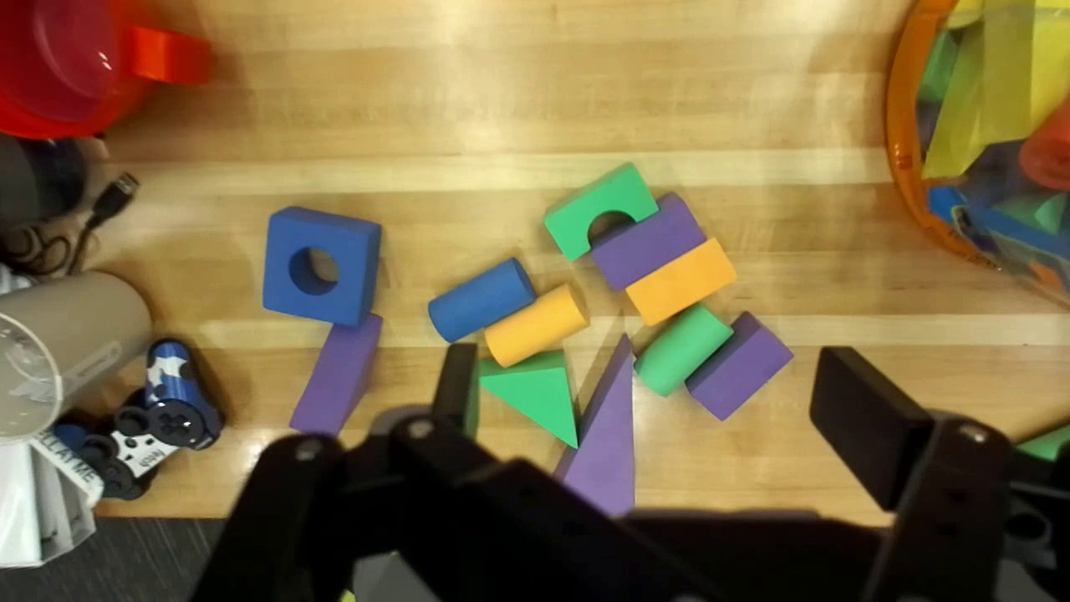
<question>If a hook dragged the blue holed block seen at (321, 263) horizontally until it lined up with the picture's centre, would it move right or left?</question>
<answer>Right.</answer>
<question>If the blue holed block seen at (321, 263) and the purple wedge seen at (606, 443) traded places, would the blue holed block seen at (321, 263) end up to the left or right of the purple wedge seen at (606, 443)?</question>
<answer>Right.</answer>
